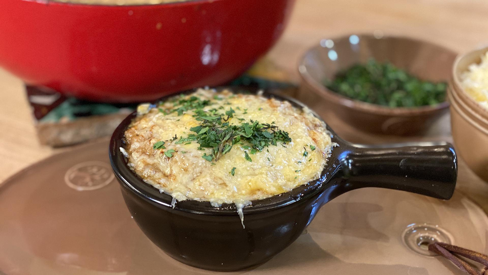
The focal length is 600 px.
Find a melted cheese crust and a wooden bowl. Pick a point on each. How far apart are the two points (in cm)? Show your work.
Melted cheese crust: at (219, 175), depth ≈ 30.1 cm
Wooden bowl: at (381, 52), depth ≈ 55.7 cm
Gap in the image plane ≈ 17.1 cm
Depth gap = 55.7 - 30.1 = 25.6 cm
Total distance = √(gap in the image plane² + depth gap²) = √(17.1² + 25.6²) = 30.8 cm
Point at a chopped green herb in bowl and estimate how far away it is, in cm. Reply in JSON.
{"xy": [386, 86], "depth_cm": 50.4}
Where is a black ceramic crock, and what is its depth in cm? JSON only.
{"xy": [277, 212], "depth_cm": 29.2}
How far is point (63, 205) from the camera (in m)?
0.367
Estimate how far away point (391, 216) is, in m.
0.358
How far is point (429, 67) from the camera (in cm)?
53.2
